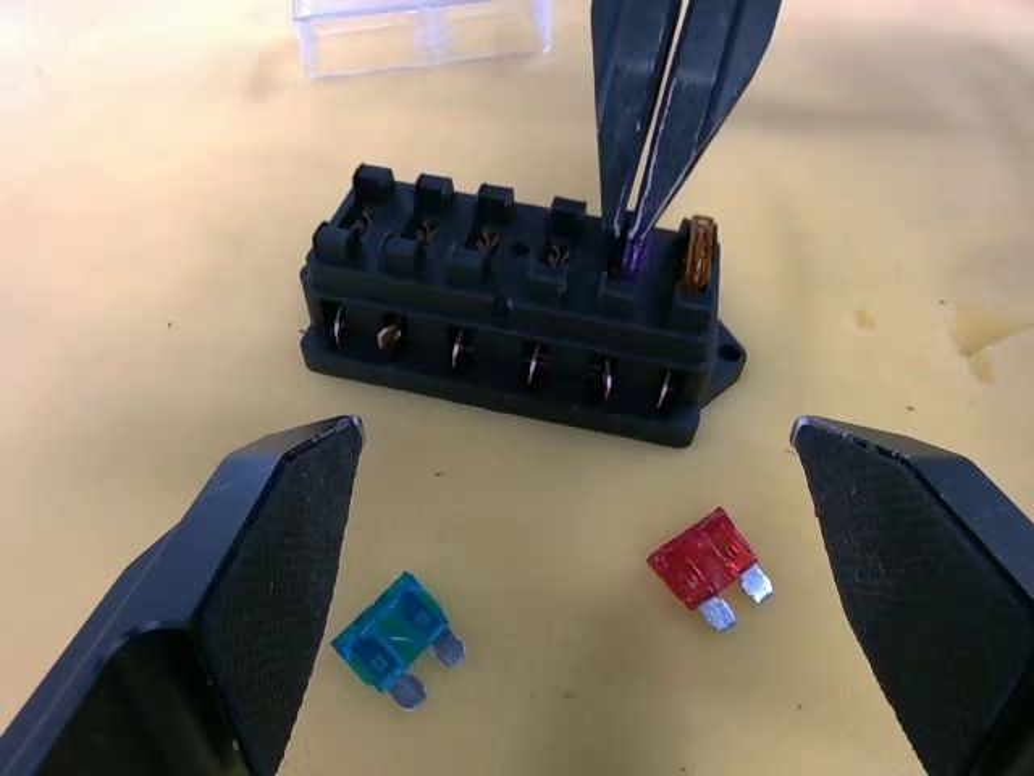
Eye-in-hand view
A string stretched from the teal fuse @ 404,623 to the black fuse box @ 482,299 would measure 2.7 inches.
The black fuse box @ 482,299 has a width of 1.9 inches.
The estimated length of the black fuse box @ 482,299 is 4.1 inches.
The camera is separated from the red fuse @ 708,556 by 5.0 inches.
